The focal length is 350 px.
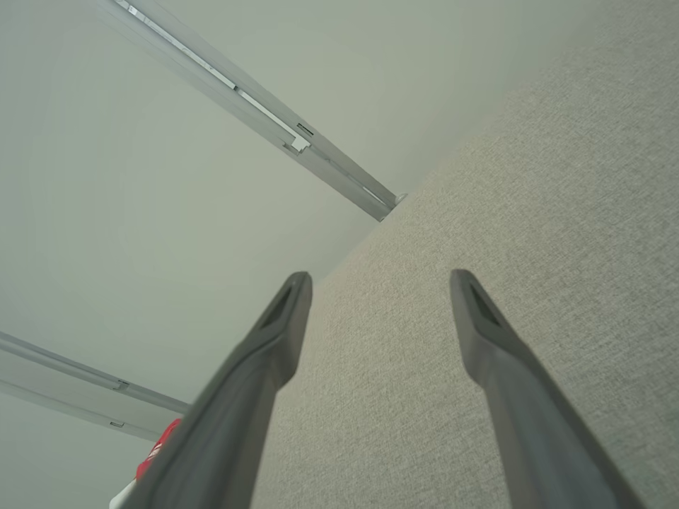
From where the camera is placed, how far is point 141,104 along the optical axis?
0.618 meters

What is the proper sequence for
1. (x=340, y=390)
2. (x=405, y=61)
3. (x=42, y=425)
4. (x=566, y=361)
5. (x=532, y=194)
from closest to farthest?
(x=566, y=361)
(x=532, y=194)
(x=340, y=390)
(x=405, y=61)
(x=42, y=425)

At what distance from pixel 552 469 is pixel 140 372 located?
1.092 m

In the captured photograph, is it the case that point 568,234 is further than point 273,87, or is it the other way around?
point 273,87

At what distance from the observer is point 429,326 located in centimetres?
25.6

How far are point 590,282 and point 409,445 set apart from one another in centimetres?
14.7

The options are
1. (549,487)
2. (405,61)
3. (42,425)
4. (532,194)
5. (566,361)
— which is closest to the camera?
(549,487)

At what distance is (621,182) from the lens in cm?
19.1

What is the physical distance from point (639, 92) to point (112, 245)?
2.867 ft

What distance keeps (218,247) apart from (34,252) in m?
0.389

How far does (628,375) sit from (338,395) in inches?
8.65

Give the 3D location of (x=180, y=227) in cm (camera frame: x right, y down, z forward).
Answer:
(-32.4, -5.6, 73.7)

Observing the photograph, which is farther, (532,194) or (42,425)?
(42,425)

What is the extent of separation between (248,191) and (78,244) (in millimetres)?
385

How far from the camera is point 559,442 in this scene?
0.187 ft

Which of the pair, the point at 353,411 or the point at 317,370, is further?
the point at 317,370

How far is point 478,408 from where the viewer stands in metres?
0.193

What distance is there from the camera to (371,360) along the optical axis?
0.293m

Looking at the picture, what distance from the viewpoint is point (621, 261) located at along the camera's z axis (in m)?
0.169

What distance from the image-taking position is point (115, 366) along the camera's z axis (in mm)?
935

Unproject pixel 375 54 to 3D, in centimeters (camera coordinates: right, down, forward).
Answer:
(6.0, -33.3, 56.9)

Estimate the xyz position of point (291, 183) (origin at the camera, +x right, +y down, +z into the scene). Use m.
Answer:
(-0.095, -0.141, 0.696)

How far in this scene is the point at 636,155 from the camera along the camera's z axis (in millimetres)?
192
